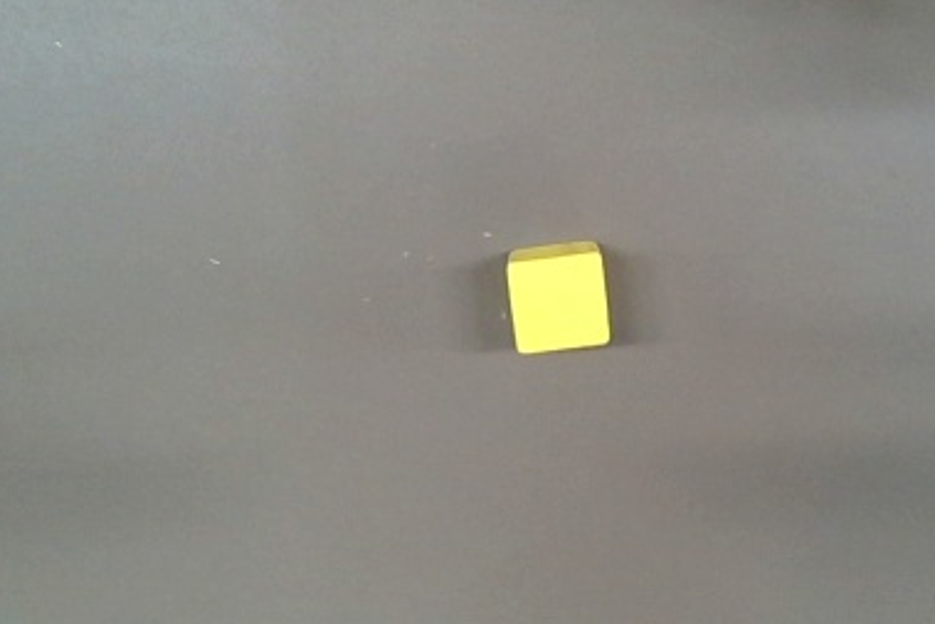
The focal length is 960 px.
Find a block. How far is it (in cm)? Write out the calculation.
Pixel: (556, 297)
Edges: (552, 244), (564, 350)
Size in the image = sqrt((564 - 552)**2 + (350 - 244)**2) = 107 px
True size ~ 5.4 cm
Depth = focal length * true size / size in the image = 960 * 5.4 / 107 = 48.4 cm
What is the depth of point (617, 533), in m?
0.567
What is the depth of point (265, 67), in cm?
51.2
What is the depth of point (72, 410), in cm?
55.9
